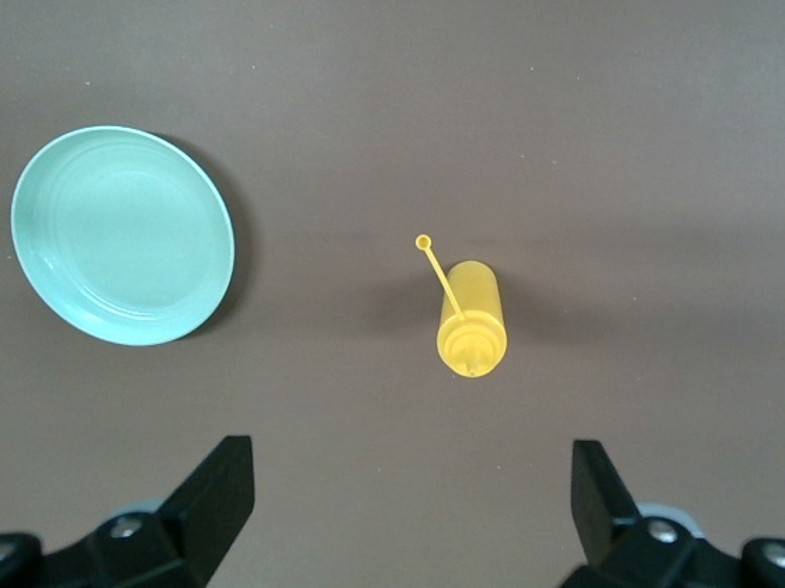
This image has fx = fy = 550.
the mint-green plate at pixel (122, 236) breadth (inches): 7.8
